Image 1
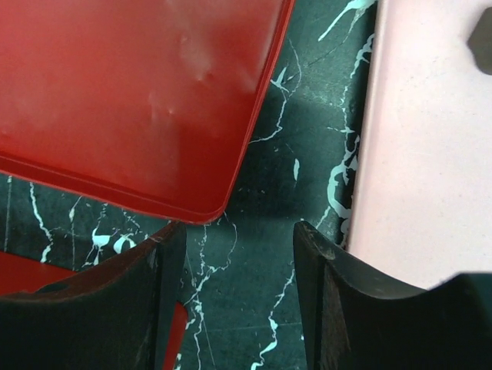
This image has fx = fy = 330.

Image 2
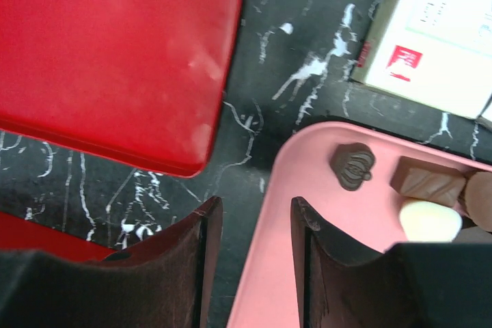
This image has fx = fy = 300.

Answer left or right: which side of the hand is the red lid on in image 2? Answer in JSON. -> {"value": "left"}
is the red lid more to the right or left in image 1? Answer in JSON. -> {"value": "left"}
